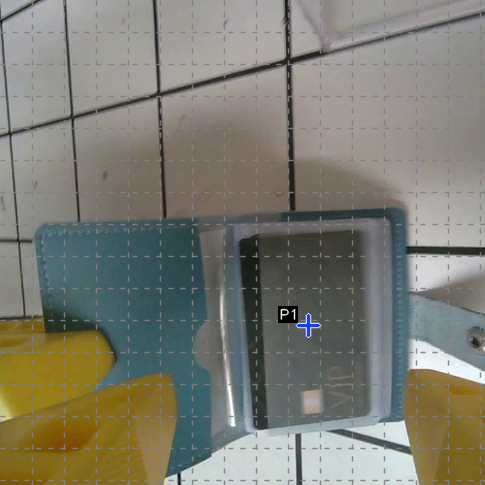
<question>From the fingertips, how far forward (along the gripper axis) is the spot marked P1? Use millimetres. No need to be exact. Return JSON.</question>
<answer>{"answer_mm": 75}</answer>
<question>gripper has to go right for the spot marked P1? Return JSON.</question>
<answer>{"answer": true}</answer>
